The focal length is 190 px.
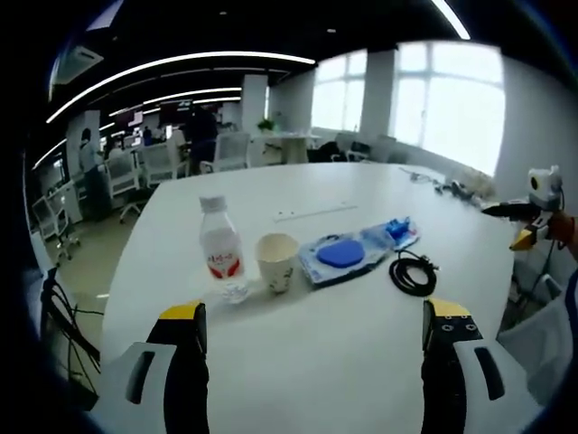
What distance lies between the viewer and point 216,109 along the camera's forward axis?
464.2 cm

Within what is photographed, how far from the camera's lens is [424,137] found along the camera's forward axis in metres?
2.14

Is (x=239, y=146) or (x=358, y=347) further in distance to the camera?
(x=239, y=146)

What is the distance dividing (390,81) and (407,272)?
3171 millimetres

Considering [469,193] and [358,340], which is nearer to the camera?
[358,340]

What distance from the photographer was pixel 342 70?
3.00 meters

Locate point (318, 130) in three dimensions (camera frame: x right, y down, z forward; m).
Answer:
(0.234, -2.138, 4.087)

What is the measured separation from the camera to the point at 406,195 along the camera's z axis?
801mm

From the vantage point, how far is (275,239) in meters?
0.31

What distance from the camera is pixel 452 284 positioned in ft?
1.05

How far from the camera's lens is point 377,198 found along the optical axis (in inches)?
28.44

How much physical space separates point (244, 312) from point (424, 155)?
277.9 centimetres

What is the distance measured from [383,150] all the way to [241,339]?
7.755ft

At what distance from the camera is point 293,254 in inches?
11.43

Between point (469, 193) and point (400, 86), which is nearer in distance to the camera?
point (469, 193)

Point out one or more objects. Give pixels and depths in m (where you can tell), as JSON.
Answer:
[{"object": "round disc", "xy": [346, 255], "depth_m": 0.384}, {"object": "white table", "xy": [361, 191], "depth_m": 0.781}, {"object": "black cable coil", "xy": [411, 274]}, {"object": "flush socket strip", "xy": [312, 214], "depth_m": 0.560}, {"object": "paper cup", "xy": [276, 261], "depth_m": 0.259}, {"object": "smaller blue packet", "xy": [397, 230], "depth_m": 0.463}]

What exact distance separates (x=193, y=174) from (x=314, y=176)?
80.12 inches

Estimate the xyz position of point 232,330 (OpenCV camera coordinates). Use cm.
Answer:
(-10.9, 15.5, 23.0)
